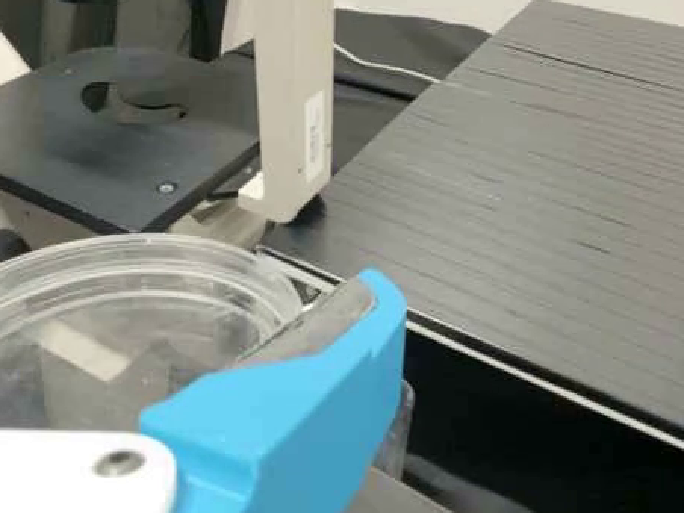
Operator: Identify the one closer to the camera: the spot at pixel (401, 232) or the spot at pixel (270, 83).
Robot: The spot at pixel (270, 83)
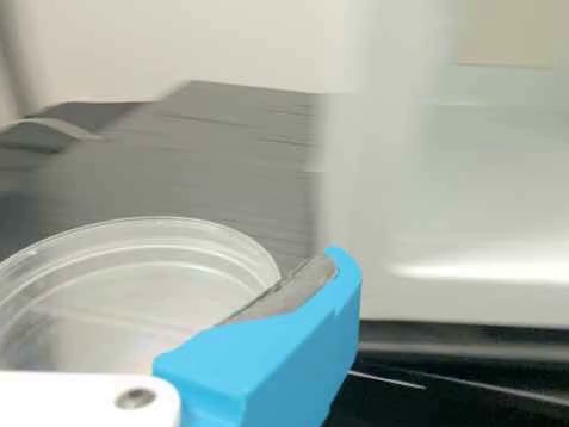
Operator: Identify the one closer to the camera: the spot at pixel (561, 394) or the spot at pixel (533, 136).
Robot: The spot at pixel (561, 394)
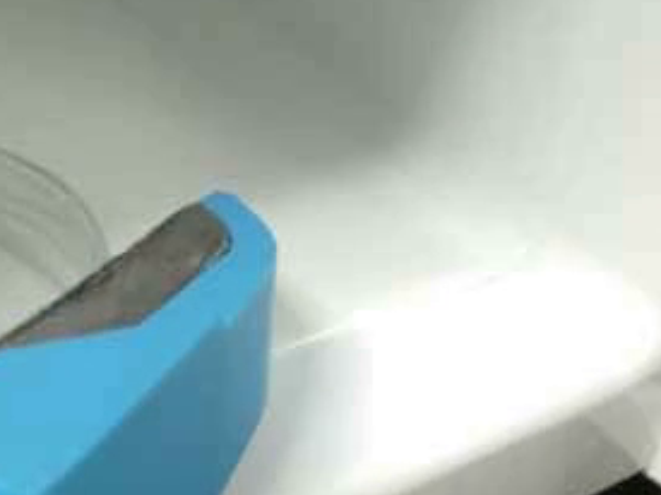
Operator: Identify the one closer to the camera: the spot at pixel (68, 102) or the spot at pixel (479, 469).
Robot: The spot at pixel (479, 469)
